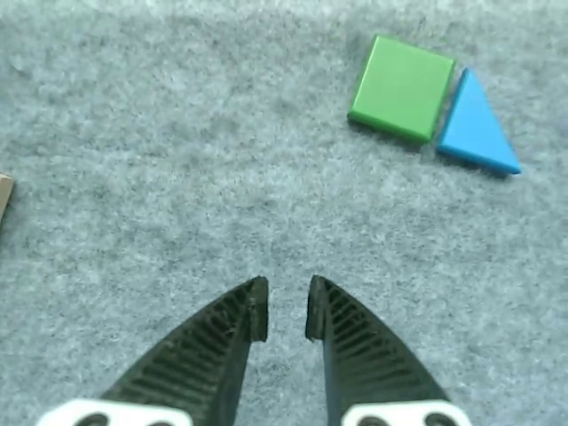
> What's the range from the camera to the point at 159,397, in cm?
8 centimetres
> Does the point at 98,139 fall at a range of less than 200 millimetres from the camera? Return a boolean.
true
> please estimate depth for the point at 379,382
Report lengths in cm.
8 centimetres
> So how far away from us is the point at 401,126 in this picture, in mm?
164 millimetres
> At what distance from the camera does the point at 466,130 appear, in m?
0.17 metres
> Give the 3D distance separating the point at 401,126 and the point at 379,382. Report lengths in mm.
111 millimetres
